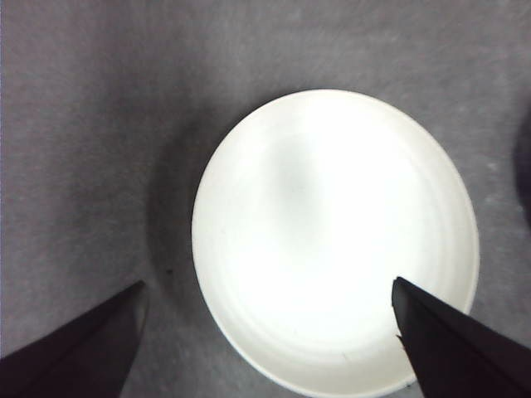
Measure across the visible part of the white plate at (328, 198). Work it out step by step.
True size ≈ 20.3 cm
Opposite edges: (243, 355), (422, 127)
Size in the image = √((422 - 243)² + (355 - 127)²) = 290 px
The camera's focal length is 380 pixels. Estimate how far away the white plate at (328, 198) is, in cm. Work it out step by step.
Distance = focal length · true size / size in the image = 380 · 20.3 / 290 = 26.6 cm
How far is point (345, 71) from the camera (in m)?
0.307
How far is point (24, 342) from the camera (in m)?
0.217
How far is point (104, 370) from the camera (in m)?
0.097
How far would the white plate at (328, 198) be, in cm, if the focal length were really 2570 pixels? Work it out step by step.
Distance = focal length · true size / size in the image = 2570 · 20.3 / 290 = 179.9 cm
